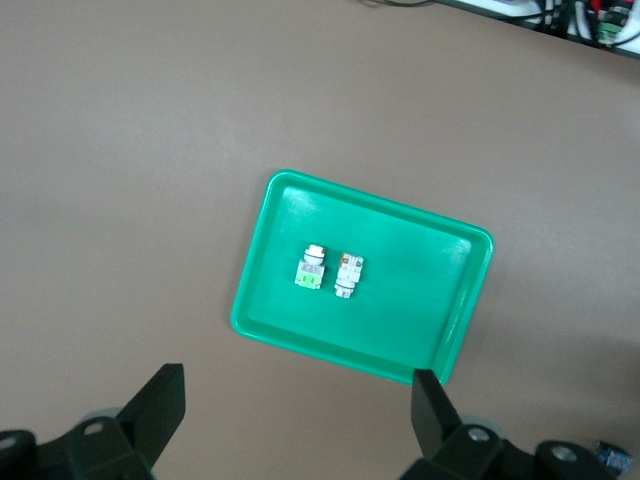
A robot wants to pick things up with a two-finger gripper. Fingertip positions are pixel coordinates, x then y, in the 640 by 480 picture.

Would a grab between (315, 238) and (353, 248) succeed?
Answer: No

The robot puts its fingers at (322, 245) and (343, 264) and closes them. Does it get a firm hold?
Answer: No

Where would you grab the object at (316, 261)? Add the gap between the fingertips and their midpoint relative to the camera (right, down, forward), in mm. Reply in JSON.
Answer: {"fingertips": [[293, 259], [330, 269]], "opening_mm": 58, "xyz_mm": [-16, 30, 577]}

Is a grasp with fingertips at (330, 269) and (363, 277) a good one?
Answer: Yes

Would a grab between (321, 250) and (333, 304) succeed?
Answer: No

